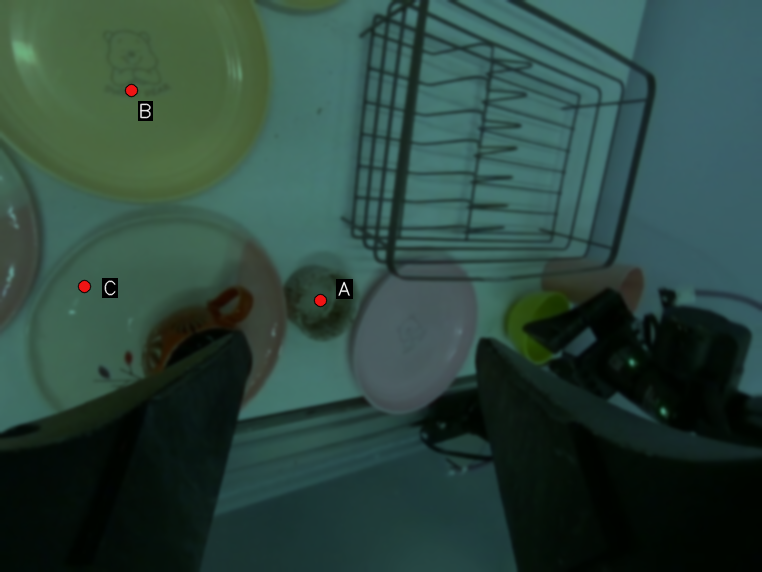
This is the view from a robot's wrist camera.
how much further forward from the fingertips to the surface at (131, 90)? roughly 246 mm
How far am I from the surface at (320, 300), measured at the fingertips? roughly 347 mm
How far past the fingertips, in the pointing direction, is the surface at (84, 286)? roughly 142 mm
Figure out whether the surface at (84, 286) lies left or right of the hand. left
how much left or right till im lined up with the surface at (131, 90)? 180 mm to the left
